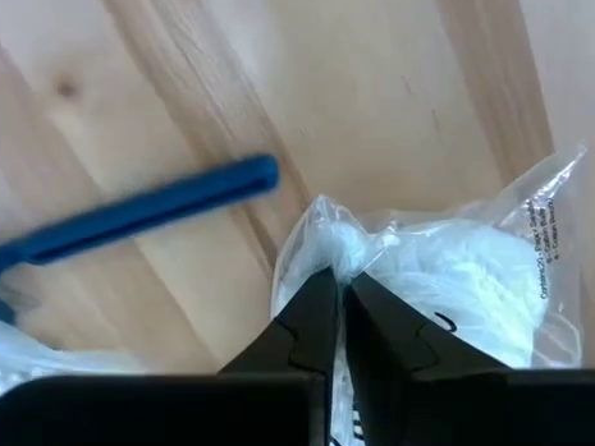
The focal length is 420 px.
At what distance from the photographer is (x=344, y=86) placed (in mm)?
114

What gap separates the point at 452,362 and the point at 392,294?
2.8 centimetres

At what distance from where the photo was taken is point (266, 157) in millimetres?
122

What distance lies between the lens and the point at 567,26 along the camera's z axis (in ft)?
0.344

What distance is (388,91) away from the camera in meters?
0.114

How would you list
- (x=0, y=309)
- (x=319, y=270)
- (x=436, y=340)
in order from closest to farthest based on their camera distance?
(x=436, y=340) → (x=319, y=270) → (x=0, y=309)

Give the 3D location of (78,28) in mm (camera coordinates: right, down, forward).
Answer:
(-59, -52, 112)

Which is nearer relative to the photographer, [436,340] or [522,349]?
[436,340]

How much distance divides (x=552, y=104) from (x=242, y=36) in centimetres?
8.7

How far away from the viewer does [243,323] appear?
147mm

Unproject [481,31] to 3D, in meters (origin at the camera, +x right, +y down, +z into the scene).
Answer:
(0.048, -0.050, 0.106)

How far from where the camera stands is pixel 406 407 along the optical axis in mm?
63

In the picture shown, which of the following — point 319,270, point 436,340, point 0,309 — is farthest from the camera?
point 0,309

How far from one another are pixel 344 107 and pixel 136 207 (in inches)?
2.73

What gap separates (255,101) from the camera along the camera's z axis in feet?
0.384

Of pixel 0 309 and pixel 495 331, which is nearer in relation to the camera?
pixel 495 331

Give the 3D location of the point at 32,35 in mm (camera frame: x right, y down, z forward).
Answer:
(-72, -51, 113)

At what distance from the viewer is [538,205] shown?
123mm

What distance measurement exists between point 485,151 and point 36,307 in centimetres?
15.8

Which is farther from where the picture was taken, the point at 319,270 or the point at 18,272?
the point at 18,272

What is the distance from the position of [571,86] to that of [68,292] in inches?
6.66

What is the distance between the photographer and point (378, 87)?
0.373 ft

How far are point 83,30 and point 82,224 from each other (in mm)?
57
